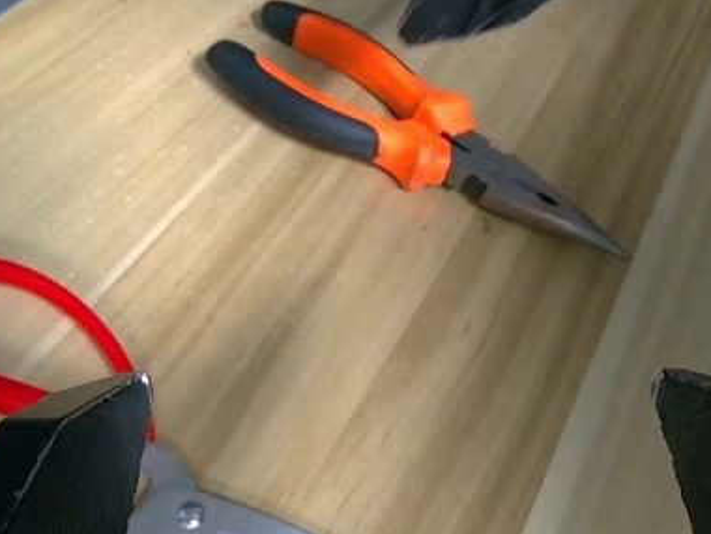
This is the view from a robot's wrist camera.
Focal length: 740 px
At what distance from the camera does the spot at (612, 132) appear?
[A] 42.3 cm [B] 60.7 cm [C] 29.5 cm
C
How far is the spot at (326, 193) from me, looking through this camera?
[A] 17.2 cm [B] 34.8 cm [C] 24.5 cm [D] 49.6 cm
C
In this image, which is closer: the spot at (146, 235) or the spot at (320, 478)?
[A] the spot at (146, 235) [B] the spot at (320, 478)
B
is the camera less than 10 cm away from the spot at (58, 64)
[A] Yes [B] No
B
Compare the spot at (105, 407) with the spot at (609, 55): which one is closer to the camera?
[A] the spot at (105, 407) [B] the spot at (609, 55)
A
